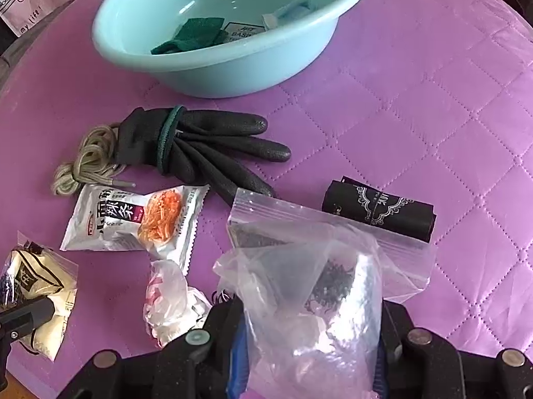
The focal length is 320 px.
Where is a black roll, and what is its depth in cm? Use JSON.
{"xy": [380, 209], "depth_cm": 20.9}
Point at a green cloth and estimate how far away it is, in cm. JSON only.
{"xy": [191, 36], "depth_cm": 31.2}
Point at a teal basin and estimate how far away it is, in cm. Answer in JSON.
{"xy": [232, 8], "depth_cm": 33.6}
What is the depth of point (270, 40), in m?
0.19
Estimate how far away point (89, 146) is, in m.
0.23
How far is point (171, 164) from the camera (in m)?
0.24
